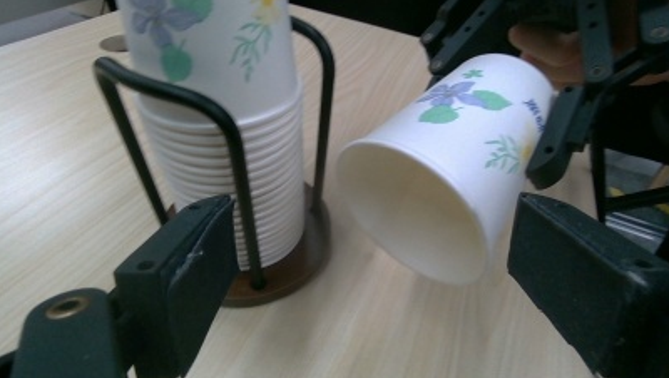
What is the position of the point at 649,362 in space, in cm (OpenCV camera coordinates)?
(5.3, 2.9, 6.0)

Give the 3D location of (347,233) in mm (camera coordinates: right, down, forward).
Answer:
(9, 31, 251)

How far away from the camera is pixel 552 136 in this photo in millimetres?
143

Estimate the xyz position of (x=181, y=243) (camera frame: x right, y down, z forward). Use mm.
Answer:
(-31, 11, 73)

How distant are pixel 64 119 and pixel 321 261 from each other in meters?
0.261

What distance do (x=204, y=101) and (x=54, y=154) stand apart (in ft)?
0.766

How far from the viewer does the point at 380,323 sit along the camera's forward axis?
207mm

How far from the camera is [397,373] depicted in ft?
0.615

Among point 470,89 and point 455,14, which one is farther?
point 455,14

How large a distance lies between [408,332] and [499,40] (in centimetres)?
16.8

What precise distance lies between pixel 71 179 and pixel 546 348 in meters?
0.332

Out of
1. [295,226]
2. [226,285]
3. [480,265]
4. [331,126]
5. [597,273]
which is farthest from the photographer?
[331,126]

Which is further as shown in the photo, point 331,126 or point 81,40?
point 81,40

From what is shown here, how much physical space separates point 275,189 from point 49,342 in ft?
0.412

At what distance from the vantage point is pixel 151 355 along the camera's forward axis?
68 mm

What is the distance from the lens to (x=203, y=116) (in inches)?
5.37

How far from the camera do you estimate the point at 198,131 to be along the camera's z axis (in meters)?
0.140

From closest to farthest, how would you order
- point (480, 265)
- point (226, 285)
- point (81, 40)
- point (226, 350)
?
point (226, 285) → point (480, 265) → point (226, 350) → point (81, 40)

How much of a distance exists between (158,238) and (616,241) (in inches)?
3.51

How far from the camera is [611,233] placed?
0.070m

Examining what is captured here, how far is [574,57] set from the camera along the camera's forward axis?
0.195 metres

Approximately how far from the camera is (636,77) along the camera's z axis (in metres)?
0.143

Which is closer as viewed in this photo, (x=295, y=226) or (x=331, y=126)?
(x=295, y=226)
